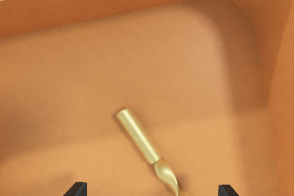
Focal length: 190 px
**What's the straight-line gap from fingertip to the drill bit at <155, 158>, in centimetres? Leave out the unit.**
2.4

